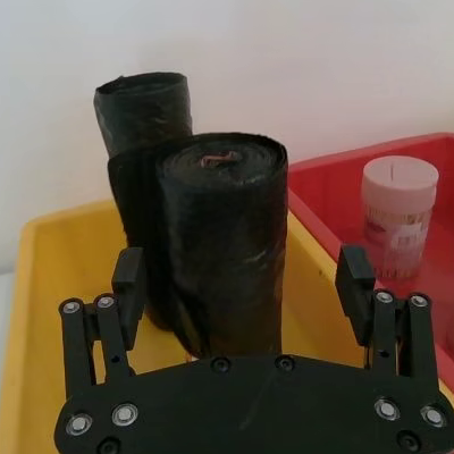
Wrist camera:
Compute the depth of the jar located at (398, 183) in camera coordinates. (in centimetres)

I'd estimate 30.2 centimetres.

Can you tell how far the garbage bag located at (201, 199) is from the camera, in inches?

Estimated at 5.5 inches.

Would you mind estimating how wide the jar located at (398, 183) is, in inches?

Somewhere near 1.7 inches.

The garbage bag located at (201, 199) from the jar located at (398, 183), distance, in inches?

Around 8.1 inches.

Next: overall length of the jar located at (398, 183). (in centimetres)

Somewhere around 9.2 centimetres.

